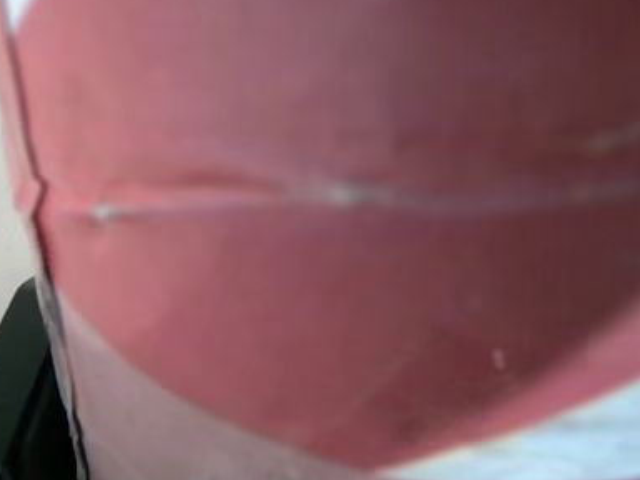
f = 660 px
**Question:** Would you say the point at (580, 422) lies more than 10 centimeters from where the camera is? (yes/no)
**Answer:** No

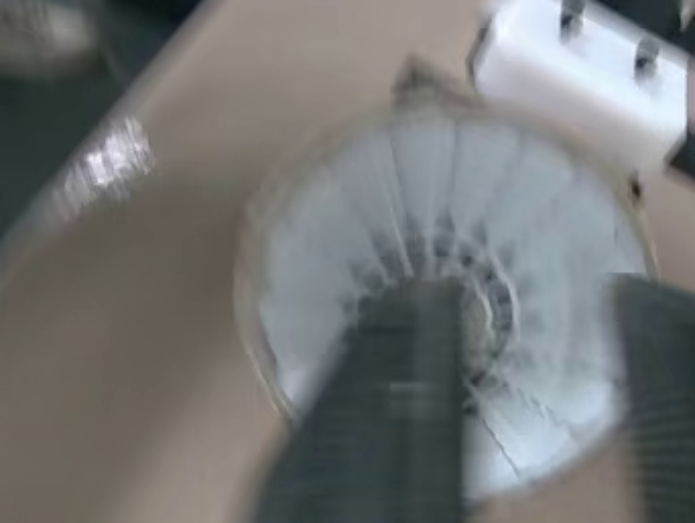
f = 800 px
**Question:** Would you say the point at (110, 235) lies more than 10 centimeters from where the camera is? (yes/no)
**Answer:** Yes

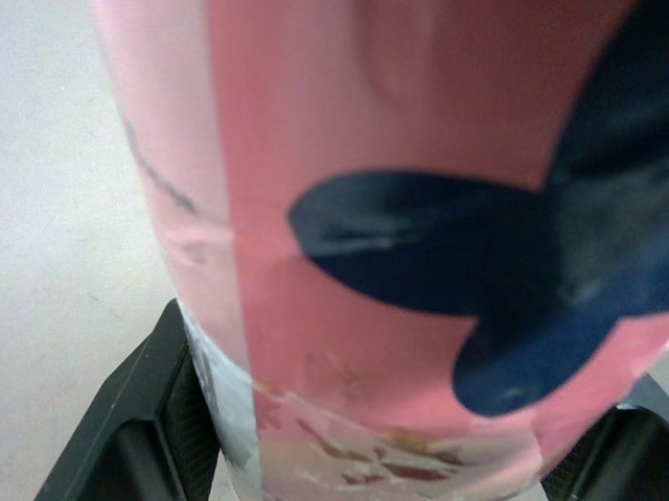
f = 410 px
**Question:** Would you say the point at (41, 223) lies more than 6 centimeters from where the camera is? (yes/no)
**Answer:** Yes

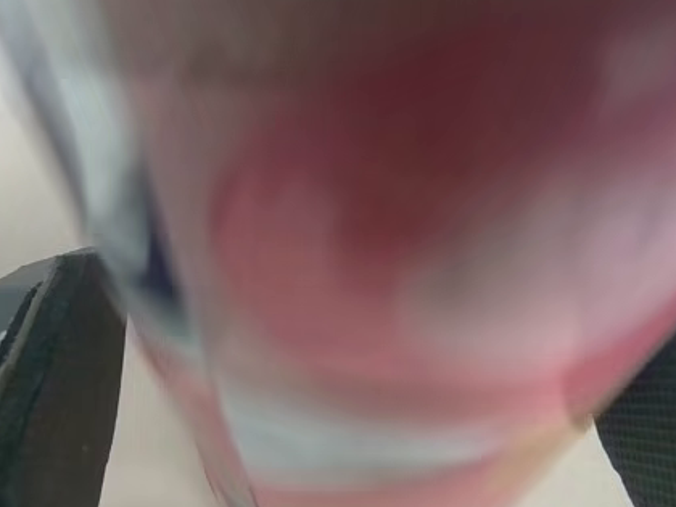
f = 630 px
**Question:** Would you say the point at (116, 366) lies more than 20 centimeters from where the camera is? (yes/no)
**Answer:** No

